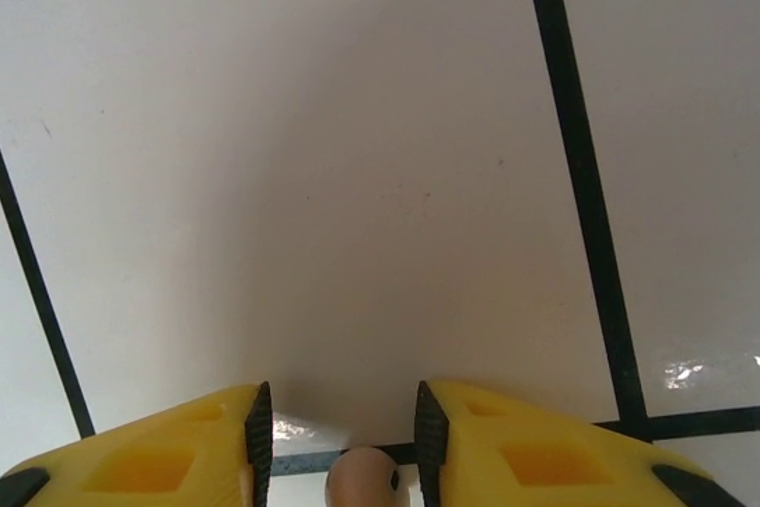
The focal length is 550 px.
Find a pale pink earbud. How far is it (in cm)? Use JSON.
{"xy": [367, 495], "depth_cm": 8.8}
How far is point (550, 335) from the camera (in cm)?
8.5
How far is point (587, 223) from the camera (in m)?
0.081
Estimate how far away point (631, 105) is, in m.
0.077
